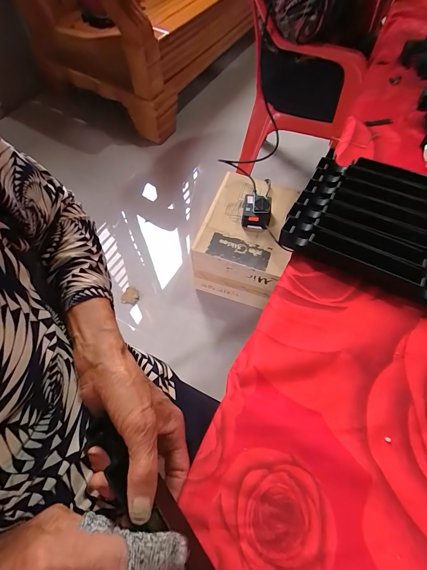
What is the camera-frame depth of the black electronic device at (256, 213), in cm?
78.8
